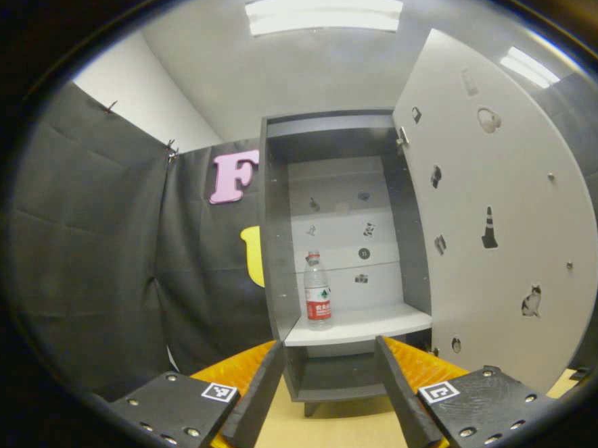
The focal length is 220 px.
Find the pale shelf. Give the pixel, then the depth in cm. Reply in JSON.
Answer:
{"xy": [364, 325], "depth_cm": 48.6}

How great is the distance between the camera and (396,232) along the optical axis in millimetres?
720

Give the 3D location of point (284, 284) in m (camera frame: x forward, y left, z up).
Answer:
(0.563, 0.042, -0.185)

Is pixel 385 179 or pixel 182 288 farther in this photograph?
pixel 182 288

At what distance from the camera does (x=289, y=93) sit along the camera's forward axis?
1.977 meters

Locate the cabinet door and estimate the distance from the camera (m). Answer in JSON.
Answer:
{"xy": [499, 230], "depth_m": 0.184}

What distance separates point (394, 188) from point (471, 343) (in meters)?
0.592

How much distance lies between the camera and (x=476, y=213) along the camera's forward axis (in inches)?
9.19

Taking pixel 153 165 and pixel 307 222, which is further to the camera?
pixel 153 165

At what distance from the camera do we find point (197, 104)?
1979 millimetres

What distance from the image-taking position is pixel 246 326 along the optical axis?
864 mm

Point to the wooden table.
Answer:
[337, 432]

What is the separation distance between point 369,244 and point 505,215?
0.576 m

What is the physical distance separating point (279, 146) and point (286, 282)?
0.480 metres

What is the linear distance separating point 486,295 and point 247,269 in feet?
2.911

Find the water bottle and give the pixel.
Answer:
(316, 290)

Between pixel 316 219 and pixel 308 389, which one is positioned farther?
pixel 316 219

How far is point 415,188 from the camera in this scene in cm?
45.7

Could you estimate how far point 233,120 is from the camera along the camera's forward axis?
7.840 feet

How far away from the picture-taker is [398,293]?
2.229 ft

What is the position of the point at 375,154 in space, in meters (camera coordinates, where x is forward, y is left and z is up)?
(0.779, -0.296, 0.319)
